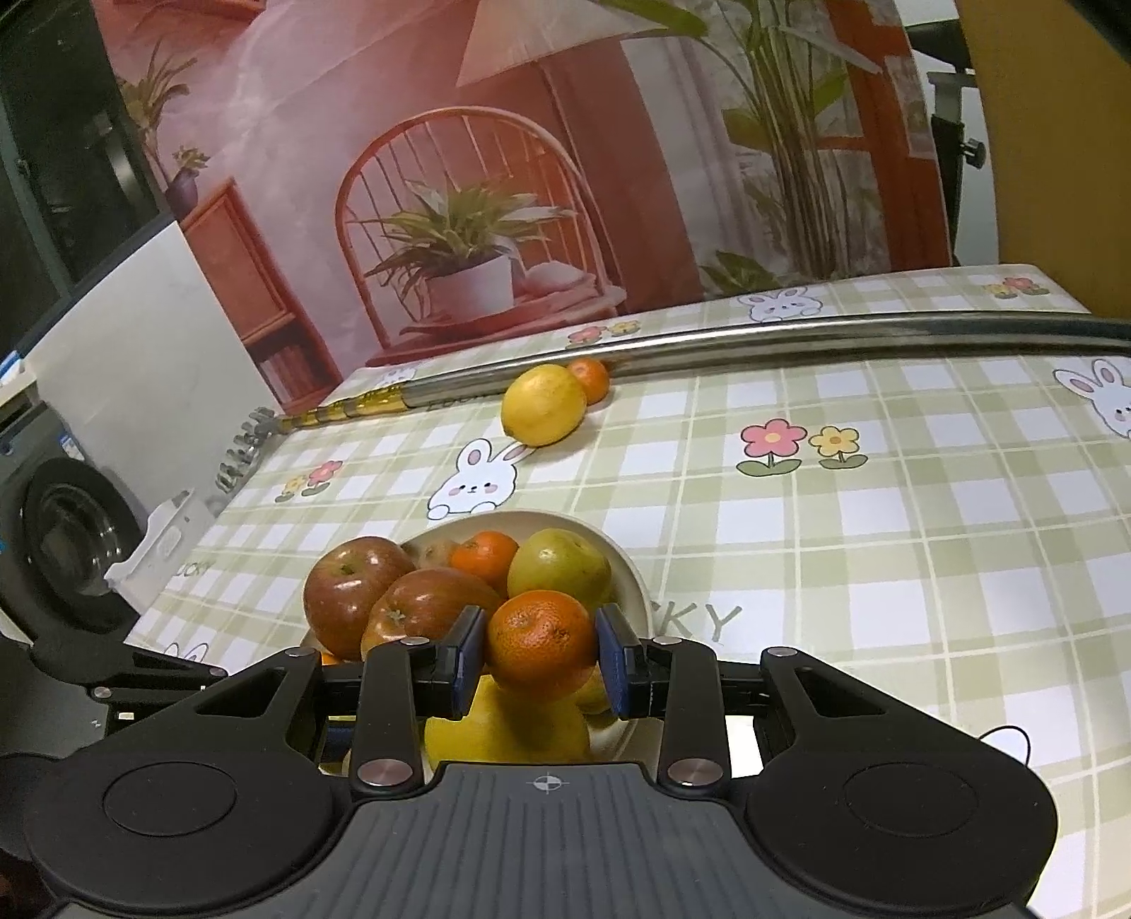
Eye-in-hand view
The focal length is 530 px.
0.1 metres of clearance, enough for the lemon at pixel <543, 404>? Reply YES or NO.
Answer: YES
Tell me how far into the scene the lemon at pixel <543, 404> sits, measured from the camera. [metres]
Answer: roughly 0.363 metres
